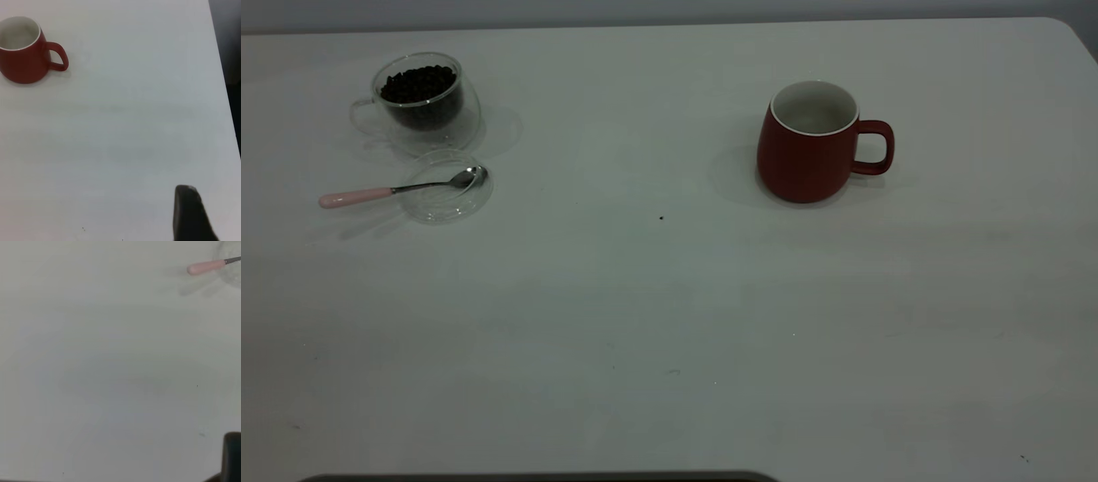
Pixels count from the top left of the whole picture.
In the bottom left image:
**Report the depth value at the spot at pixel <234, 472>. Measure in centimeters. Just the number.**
10

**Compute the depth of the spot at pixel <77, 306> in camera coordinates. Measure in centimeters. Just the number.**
54

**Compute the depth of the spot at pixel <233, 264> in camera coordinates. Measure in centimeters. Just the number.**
55

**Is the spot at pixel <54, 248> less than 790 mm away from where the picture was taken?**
yes

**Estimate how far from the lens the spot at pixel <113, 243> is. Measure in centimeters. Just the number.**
57

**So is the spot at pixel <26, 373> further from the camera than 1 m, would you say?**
no

